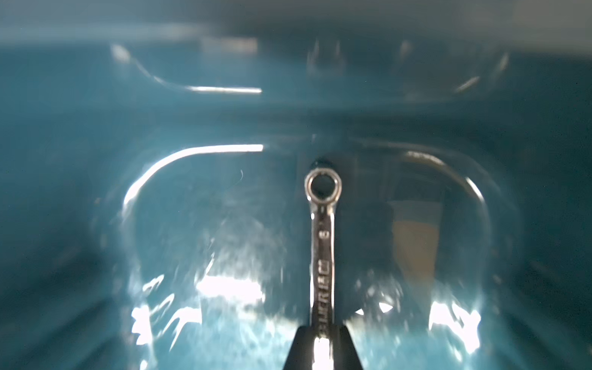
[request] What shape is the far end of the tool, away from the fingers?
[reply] It's a round ring with a hole through it.
[request] What's the distance between the wrench near (322, 243) and pixel (305, 275)? Give it in cm.
[reply] Approximately 1.4 centimeters
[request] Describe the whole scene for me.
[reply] A metal wrench with a ring-shaped end is at the tips of dark gripper fingers, which come in from the bottom edge. Behind it is a glossy blue-teal surface with rounded edges, like the inside of a bin. Bright glare shows in several places, and there's a faint tan patch on the right.
[request] From the camera's point of view, is pixel (124, 290) more than 7 centimeters away?
[reply] Yes
[request] How much distance separates the camera from the wrench near (322, 243)? Give it in cm.
[reply] Approximately 8.7 centimeters
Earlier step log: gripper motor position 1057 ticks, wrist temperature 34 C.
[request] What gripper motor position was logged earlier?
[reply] The logged gripper motor position was 1057 ticks.
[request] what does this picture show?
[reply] It shows a silver wrench at the tips of a dark gripper, over a shiny blue-teal container.
